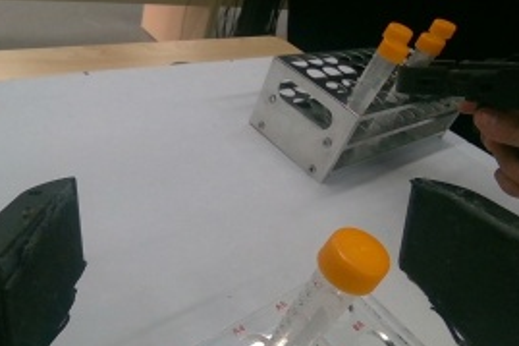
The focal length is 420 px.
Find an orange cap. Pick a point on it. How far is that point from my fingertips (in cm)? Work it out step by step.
Where the fingertips would meet: at (235, 202), depth ≈ 11.2 cm
Orange cap: at (354, 256), depth ≈ 13.3 cm
Forward = object depth - fingertip depth = 13.3 - 11.2 = 2.1 cm
Right of the fingertips ≈ 4.0 cm
Down from the fingertips ≈ 1.7 cm
Total distance = sqrt(forward^2 + right^2 + down^2) = sqrt(2.1^2 + 4.0^2 + 1.7^2) = 4.8 cm
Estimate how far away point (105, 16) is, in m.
2.374
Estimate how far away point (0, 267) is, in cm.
6.4
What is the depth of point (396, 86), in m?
0.370
